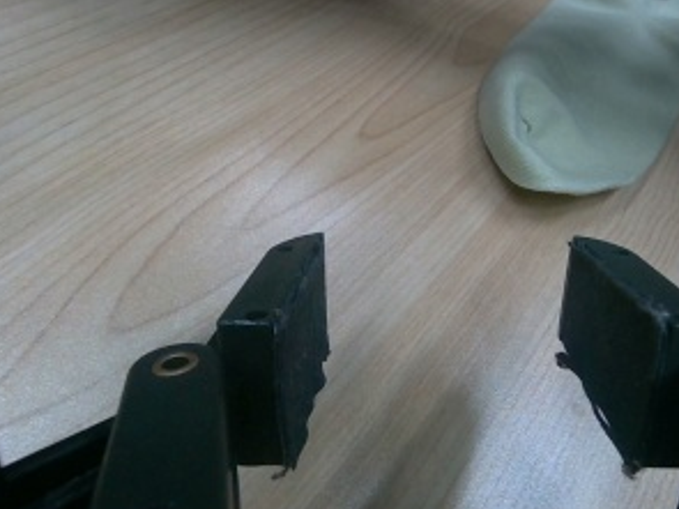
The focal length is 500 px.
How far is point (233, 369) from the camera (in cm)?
7.1
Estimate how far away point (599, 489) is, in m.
0.116
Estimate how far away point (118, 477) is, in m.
0.049
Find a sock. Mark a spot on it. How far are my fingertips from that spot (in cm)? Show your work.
Where the fingertips would meet: at (443, 291), depth ≈ 11.4 cm
Sock: at (594, 79), depth ≈ 20.1 cm
Forward = object depth - fingertip depth = 20.1 - 11.4 = 8.7 cm
Right of the fingertips ≈ 6.9 cm
Down from the fingertips ≈ -8.0 cm
Straight-line distance = sqrt(forward^2 + right^2 + down^2) = sqrt(8.7^2 + 6.9^2 + (-8.0)^2) = 13.7 cm
